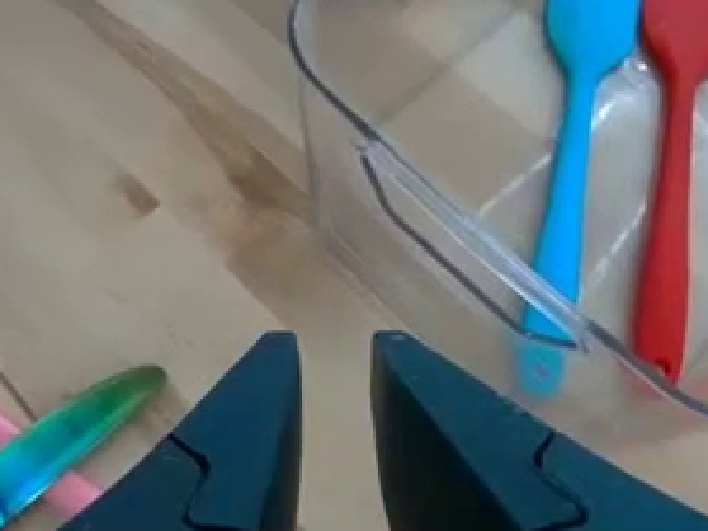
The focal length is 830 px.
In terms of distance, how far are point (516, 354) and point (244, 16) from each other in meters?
0.183

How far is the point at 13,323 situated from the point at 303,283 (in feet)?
0.350

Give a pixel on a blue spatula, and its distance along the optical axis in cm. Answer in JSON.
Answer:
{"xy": [577, 113], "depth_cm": 34.4}

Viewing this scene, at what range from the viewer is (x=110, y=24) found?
1.138 ft

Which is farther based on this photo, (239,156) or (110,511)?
(239,156)

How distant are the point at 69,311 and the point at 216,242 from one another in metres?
0.060

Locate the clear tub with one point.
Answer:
(361,113)

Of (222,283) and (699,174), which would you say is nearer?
(222,283)

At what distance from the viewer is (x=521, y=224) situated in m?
0.329

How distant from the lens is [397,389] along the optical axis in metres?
0.095

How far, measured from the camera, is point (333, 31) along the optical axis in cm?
35.8

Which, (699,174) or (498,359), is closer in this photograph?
(498,359)

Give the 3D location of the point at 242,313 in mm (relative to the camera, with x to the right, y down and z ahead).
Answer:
(-42, 17, 302)

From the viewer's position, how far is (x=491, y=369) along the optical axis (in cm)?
30.4

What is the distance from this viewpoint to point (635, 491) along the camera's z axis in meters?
0.069

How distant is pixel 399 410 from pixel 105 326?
0.727 ft

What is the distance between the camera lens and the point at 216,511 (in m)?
0.062

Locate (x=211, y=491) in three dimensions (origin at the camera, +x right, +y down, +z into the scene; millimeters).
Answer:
(-11, 18, 65)

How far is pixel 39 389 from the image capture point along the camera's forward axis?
28.2 cm
